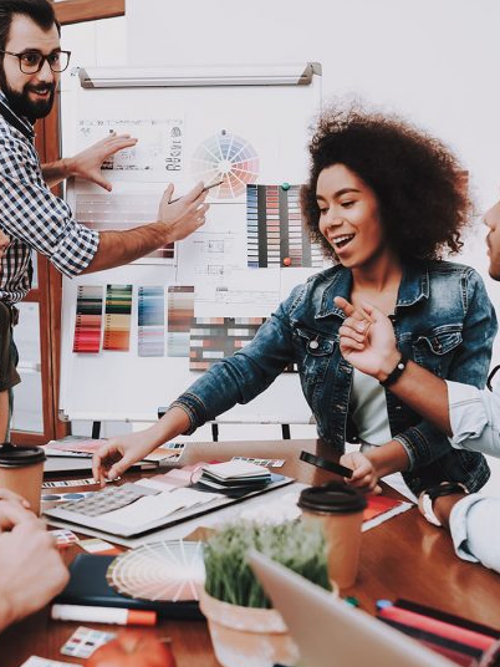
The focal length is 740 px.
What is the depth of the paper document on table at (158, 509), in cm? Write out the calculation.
Endpoints: (113, 523), (213, 494)
Physical span ≈ 18.4 cm
Span in pixels = √((213 − 113)² + (523 − 494)²) = 104 px
Depth = focal length × physical span ÷ span in pixels = 740 × 18.4 ÷ 104 = 130.9 cm
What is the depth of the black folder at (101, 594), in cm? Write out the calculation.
Endpoints: (57, 596), (202, 619)
Physical span ≈ 18.8 cm
Span in pixels = √((202 − 57)² + (619 − 596)²) = 147 px
Depth = focal length × physical span ÷ span in pixels = 740 × 18.8 ÷ 147 = 94.6 cm
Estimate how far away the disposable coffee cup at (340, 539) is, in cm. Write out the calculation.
Endpoints: (309, 486), (353, 586)
Physical span ≈ 14.3 cm
Span in pixels = √((353 − 309)² + (586 − 486)²) = 109 px
Depth = focal length × physical span ÷ span in pixels = 740 × 14.3 ÷ 109 = 97.1 cm
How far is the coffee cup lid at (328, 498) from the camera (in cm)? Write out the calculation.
Endpoints: (298, 500), (367, 500)
Physical span ≈ 8.9 cm
Span in pixels = 367 − 298 = 69 px
Depth = focal length × physical span ÷ span in pixels = 740 × 8.9 ÷ 69 = 95.4 cm
